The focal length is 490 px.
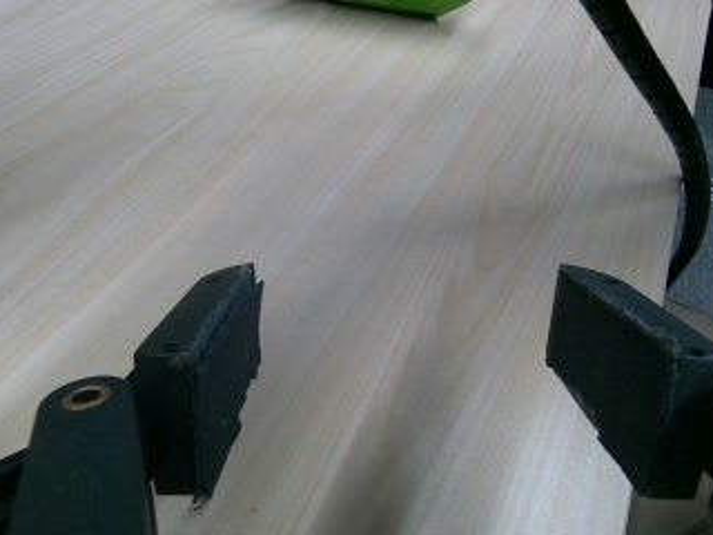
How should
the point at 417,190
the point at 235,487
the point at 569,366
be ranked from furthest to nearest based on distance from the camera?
the point at 417,190 > the point at 235,487 > the point at 569,366

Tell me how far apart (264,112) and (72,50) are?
119 millimetres

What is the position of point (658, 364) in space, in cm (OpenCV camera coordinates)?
(4.5, 1.4, 7.1)

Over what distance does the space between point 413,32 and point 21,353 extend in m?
0.268

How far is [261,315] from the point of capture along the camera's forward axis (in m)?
0.176

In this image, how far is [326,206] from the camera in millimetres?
209

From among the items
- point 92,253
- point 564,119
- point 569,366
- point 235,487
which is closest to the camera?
point 569,366

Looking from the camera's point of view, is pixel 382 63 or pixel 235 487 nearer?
pixel 235 487

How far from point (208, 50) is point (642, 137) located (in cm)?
24.3

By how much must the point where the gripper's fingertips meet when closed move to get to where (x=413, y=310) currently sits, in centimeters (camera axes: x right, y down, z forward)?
(1.0, 0.9, 6.7)

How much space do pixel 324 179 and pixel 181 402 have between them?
0.529ft

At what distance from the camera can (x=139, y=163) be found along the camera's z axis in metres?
0.217

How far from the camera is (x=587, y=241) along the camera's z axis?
0.206 meters

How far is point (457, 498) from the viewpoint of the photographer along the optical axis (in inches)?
5.60

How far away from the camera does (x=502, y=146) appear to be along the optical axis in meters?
0.241

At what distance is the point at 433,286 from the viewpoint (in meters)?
0.188

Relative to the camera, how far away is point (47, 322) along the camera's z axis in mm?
168

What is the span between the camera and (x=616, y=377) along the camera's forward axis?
81 millimetres

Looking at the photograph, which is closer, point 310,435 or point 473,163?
point 310,435

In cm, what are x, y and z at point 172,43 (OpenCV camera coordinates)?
(-10.5, -12.8, 27.6)

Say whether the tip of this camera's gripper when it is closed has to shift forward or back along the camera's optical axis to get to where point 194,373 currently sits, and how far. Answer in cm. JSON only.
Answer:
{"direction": "back", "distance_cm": 4.4}

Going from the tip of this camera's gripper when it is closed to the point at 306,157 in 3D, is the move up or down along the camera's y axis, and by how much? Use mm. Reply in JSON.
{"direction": "up", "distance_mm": 59}

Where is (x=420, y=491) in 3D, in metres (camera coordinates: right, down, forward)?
(0.019, 0.067, 0.143)

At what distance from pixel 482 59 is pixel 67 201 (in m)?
0.235

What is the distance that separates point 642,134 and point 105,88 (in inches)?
11.08

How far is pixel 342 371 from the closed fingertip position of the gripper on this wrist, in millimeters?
60

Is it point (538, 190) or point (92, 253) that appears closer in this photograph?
point (92, 253)
